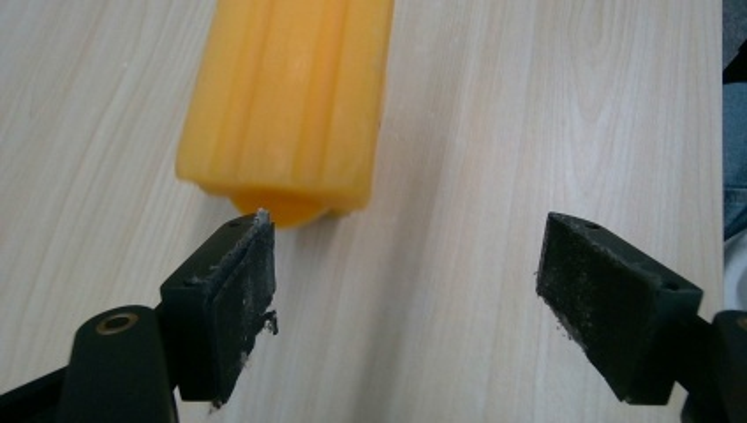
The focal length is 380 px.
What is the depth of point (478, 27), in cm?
24.1
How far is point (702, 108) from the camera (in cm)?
21.3
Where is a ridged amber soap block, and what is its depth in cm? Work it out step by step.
Location: (279, 143)
Edge pixels: (194, 93), (379, 118)
Span in the image = sqrt((379 - 194)^2 + (118 - 93)^2) = 187 px
Physical span ≈ 7.2 cm
Depth = focal length * physical span / span in the image = 380 * 7.2 / 187 = 14.6 cm
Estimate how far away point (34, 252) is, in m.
0.231
